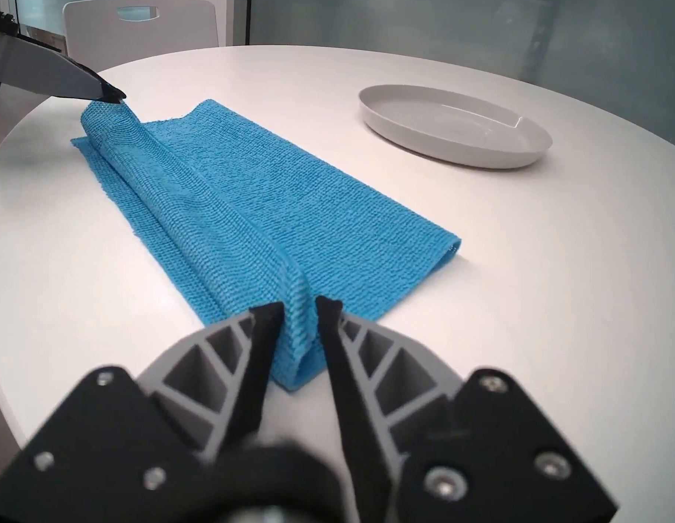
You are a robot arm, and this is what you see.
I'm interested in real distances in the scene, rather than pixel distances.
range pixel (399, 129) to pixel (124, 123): 20.4 cm
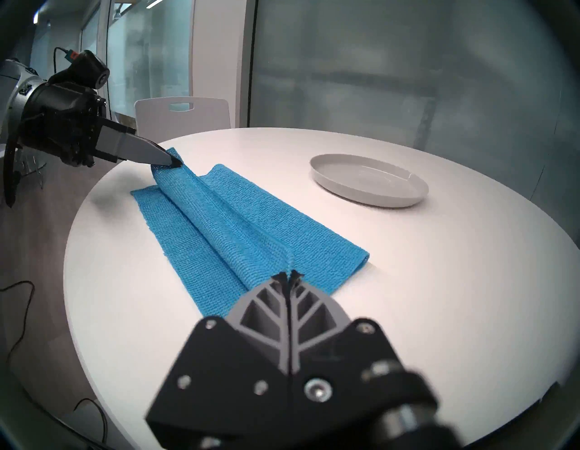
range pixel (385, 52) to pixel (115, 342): 106.6 cm
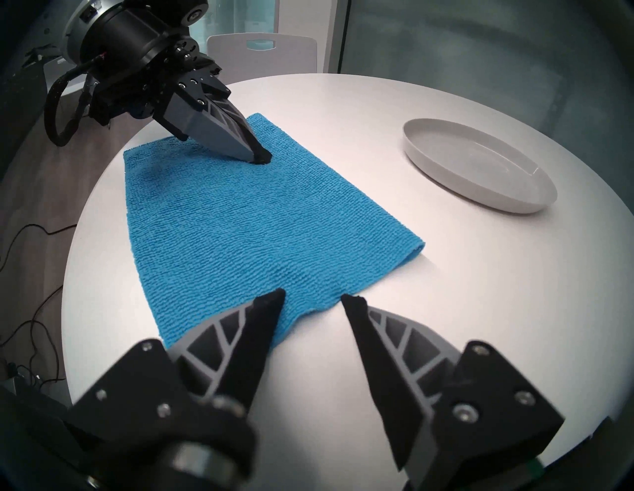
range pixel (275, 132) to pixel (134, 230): 16.1 cm
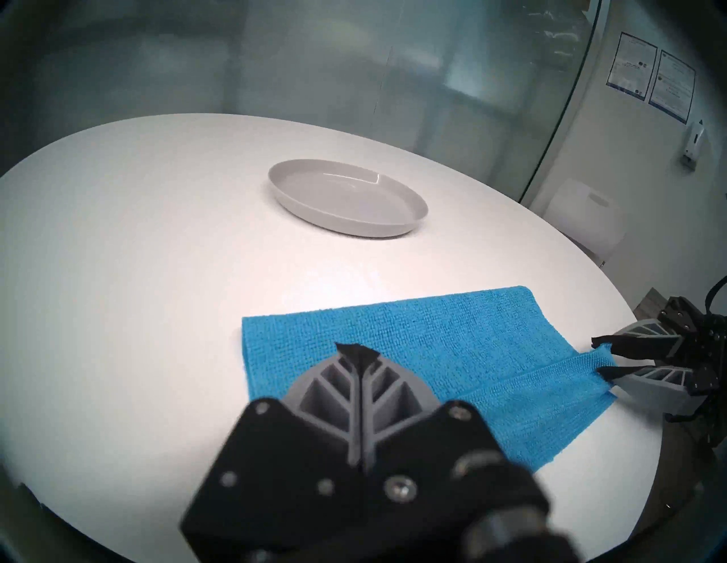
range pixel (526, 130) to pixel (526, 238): 138.1 cm
